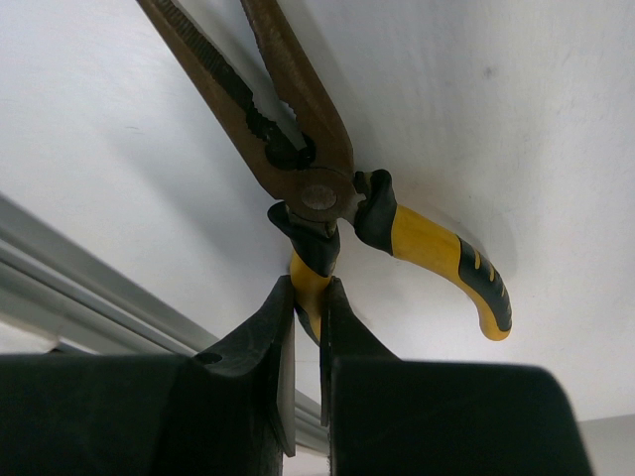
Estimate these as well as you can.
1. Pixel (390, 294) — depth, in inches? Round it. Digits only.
7
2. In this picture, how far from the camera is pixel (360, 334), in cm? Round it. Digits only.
9
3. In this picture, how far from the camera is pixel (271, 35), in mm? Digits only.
76
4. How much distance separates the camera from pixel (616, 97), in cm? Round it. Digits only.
10
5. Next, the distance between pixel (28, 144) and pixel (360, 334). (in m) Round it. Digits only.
0.10
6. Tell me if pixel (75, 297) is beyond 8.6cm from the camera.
yes
